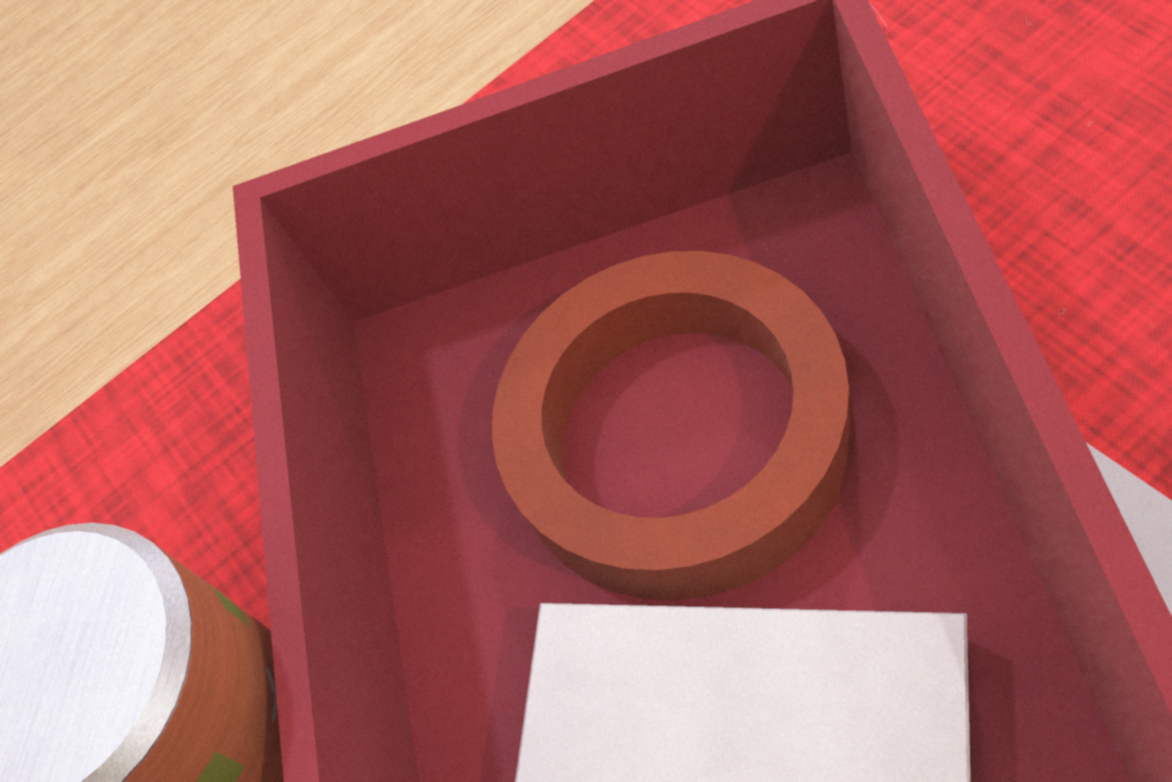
Out of the spot at pixel (385, 563) and the spot at pixel (309, 38), the one further from the camera is the spot at pixel (309, 38).
The distance between the lens and the spot at pixel (724, 116) is 16.5 inches.
The depth of the spot at pixel (684, 619) is 14.0 inches.
The spot at pixel (813, 621) appears at a camera distance of 13.7 inches.
The range from the camera to the spot at pixel (645, 180) is 17.2 inches.
